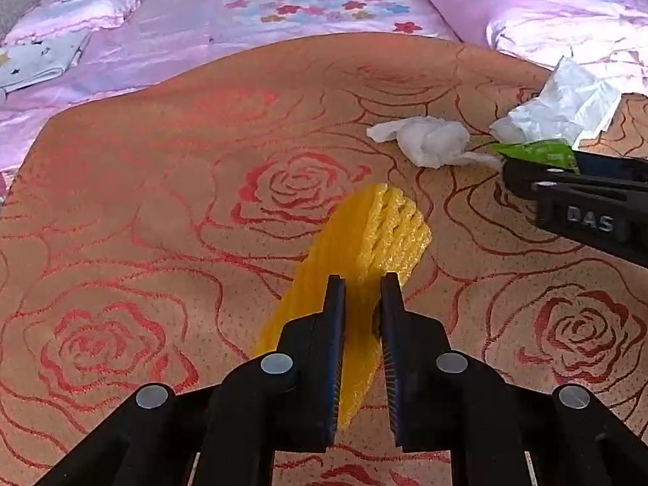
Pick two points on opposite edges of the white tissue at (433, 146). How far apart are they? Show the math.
Real size ≈ 3.0 cm
Edge pixels: (433, 168), (434, 117)
Size in the image = √((434 − 433)² + (168 − 117)²) = 51 px
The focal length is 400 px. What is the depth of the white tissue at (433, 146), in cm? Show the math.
Depth = focal length × real size ÷ size in the image = 400 × 3.0 ÷ 51 = 23.5 cm
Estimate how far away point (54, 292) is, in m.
0.16
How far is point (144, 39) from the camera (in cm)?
68.1
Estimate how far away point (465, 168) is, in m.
0.24
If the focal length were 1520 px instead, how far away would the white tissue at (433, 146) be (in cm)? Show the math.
Depth = focal length × real size ÷ size in the image = 1520 × 3.0 ÷ 51 = 89.4 cm
